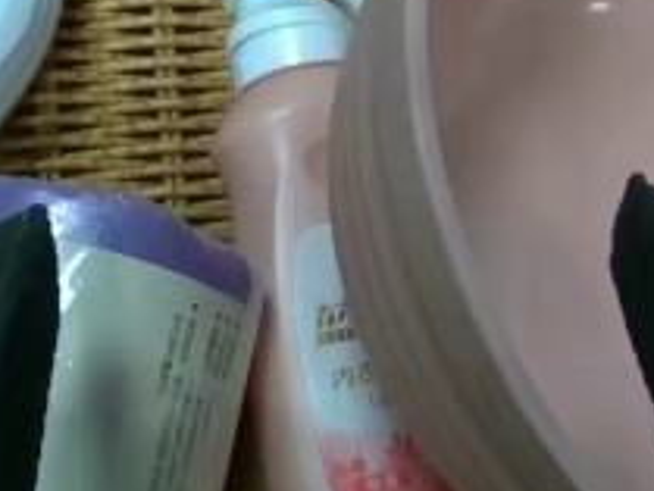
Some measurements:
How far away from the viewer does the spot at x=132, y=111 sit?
0.228 m
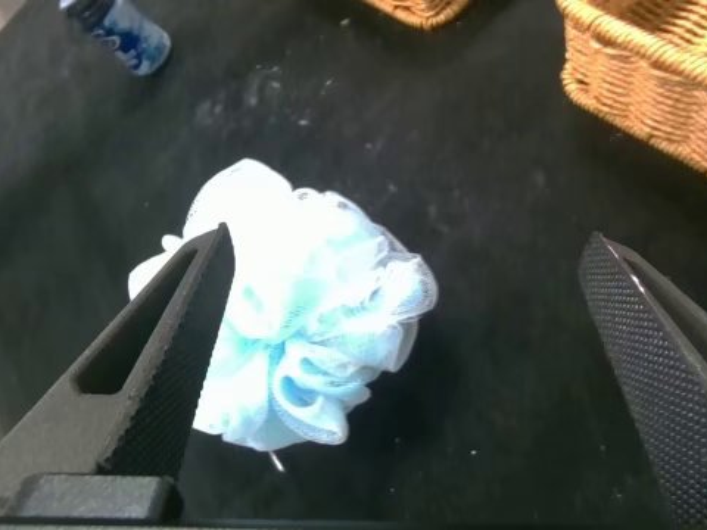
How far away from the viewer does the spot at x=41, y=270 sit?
0.435 m
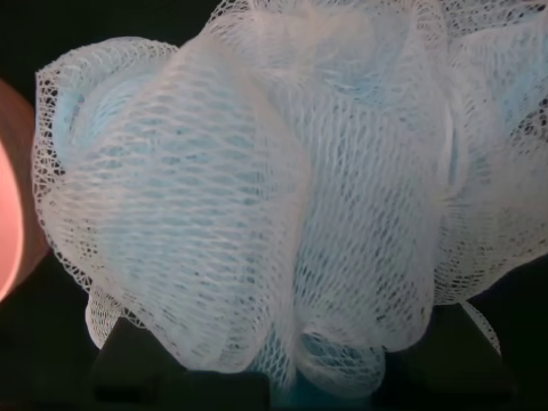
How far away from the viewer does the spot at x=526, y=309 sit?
0.209 m
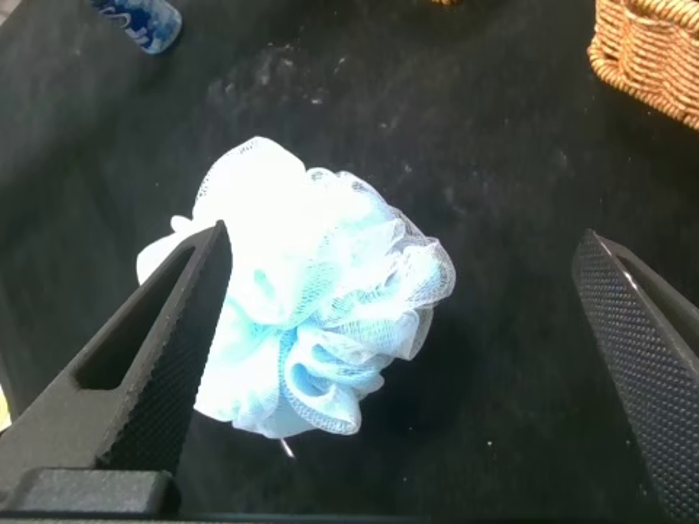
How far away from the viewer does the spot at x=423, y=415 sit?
0.244 m
